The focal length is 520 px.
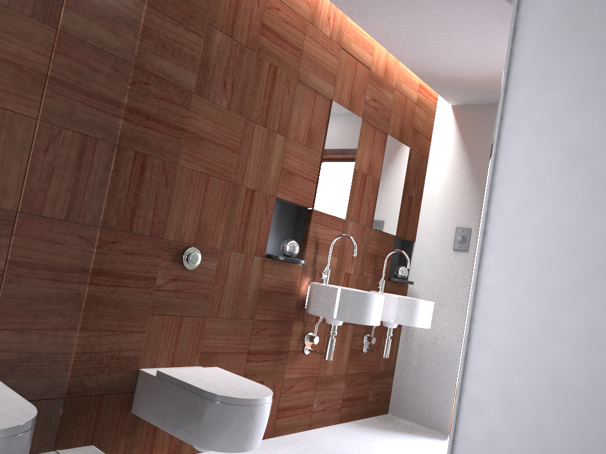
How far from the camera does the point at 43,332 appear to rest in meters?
1.83

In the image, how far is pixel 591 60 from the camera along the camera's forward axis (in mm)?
1004

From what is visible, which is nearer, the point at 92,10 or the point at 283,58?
the point at 283,58

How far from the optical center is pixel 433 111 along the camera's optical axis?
1172 millimetres

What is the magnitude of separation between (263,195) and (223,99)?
1.26ft

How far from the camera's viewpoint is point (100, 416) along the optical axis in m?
1.76

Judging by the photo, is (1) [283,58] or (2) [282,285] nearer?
(2) [282,285]

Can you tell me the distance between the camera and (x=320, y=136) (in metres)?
1.37

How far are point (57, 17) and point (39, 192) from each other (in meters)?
0.60

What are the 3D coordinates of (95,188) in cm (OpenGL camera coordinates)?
(-77, 14, -194)

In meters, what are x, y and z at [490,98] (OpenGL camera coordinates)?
(0.39, 0.27, -1.09)

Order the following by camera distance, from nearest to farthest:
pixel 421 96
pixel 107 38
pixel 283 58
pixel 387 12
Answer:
pixel 421 96 < pixel 387 12 < pixel 283 58 < pixel 107 38

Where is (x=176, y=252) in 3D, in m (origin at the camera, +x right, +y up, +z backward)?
(-0.40, -0.08, -1.66)

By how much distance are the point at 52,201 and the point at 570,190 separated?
63.3 inches

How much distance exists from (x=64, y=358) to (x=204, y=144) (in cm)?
95

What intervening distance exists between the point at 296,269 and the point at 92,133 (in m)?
1.04

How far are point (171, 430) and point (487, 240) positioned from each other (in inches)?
41.4

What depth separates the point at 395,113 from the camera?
1.24m

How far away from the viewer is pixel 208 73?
1.71 m

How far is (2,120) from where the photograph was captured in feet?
5.53

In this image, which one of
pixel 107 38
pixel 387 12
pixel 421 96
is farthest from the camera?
pixel 107 38

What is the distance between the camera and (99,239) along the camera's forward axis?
195 cm

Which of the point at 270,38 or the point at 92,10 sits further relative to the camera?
the point at 92,10
